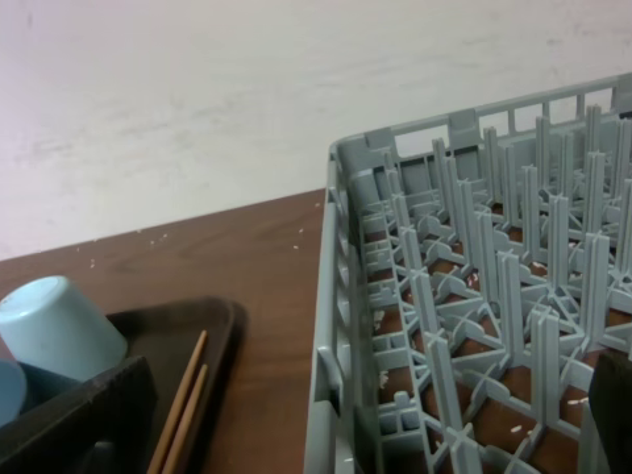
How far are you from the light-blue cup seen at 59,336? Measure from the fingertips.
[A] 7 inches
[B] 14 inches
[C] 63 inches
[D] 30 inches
B
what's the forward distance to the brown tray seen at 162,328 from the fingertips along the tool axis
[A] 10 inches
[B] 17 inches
A
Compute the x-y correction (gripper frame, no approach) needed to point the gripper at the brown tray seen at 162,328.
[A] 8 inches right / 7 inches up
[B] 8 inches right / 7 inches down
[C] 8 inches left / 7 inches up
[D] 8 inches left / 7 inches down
D
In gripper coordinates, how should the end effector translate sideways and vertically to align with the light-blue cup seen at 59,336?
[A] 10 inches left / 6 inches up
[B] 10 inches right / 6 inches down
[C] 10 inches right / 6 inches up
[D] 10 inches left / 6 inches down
D
